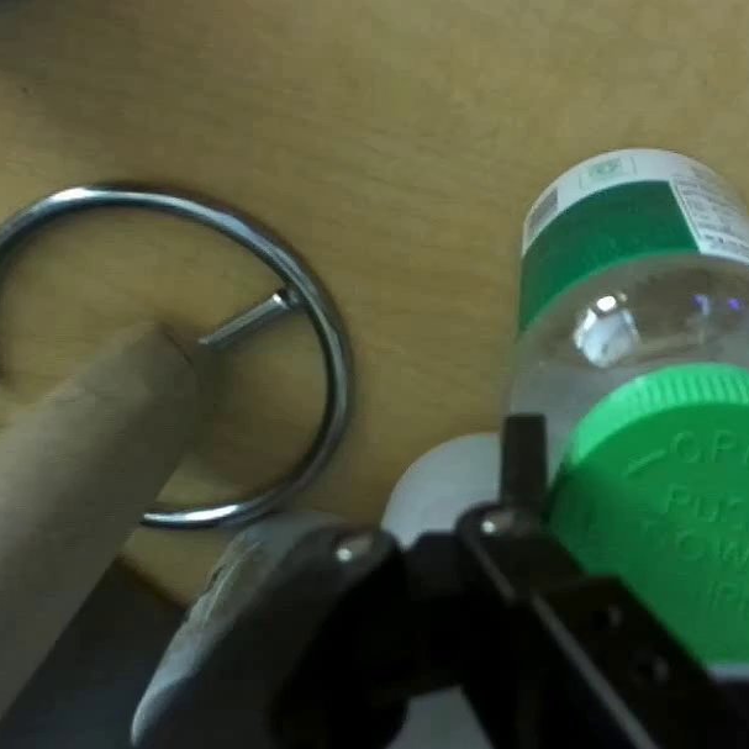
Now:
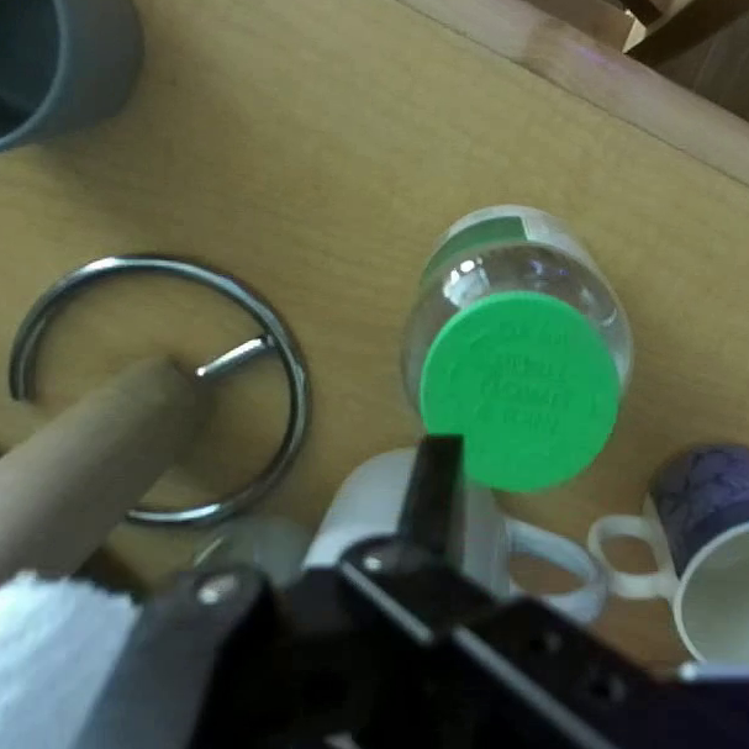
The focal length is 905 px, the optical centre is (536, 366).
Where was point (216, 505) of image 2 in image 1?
[241, 503]
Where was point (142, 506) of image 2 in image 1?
[158, 506]
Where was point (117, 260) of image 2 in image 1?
[79, 193]
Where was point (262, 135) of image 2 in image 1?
[259, 2]
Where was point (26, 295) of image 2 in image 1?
out of view
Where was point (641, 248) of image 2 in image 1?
out of view
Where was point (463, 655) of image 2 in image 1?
on the gripper
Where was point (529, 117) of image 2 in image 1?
out of view
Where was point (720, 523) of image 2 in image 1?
out of view
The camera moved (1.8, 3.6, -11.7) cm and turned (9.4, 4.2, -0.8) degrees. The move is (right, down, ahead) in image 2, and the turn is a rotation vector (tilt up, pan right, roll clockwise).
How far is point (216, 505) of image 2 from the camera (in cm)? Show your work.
Same point in image 1: (241, 503)
Lens distortion: small
Corrected for the turn = (241, 503) rotated by (-9.4, -4.2, 0.8) degrees = (149, 661)
Parallax in y = 661 - 505 = 156 px
Pixels from centre = 661 - 366 = 295 px
Depth = (focal length * move down - pixels from centre * move ahead) / parallax = (905 * 3.6 - 295 * (-11.7)) / 156 = (3258 - (-3451.5)) / 156 = 6709.5 / 156 = 43.0 cm
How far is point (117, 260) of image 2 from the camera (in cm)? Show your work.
Same point in image 1: (79, 193)
Lens distortion: small
Corrected for the turn = (79, 193) rotated by (-9.4, -4.2, 0.8) degrees = (3, 333)
Parallax in x = 3 - 117 = -114 px
Pixels from centre = 3 - 536 = -533 px
Depth = (focal length * move right - pixels from centre * move ahead) / parallax = (905 * 1.8 - (-533) * (-11.7)) / (-114) = (1629 - 6236.1) / (-114) = -4607.1 / (-114) = 40.4 cm
